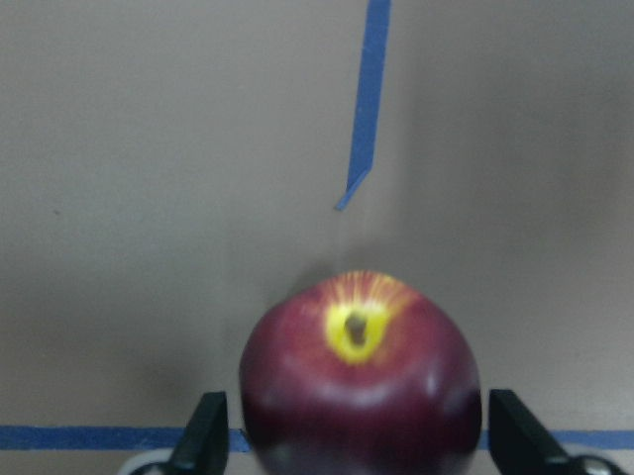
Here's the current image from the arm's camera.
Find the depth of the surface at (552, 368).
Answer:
Approximately 8.5 in.
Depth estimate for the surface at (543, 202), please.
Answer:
Approximately 8.1 in.
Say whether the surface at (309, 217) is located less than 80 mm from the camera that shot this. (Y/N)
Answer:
N.
